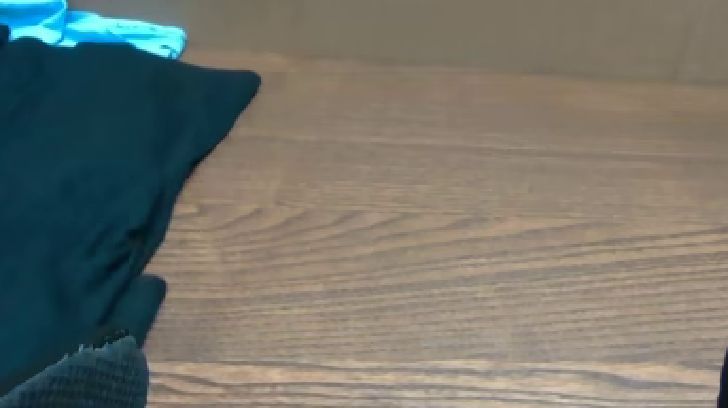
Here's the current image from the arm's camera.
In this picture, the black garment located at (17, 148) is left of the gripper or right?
That's left.
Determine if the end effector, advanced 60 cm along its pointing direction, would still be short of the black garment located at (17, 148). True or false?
false
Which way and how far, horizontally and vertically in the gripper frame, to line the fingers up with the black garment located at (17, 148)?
Go 26.5 cm to the left and 10.3 cm down.
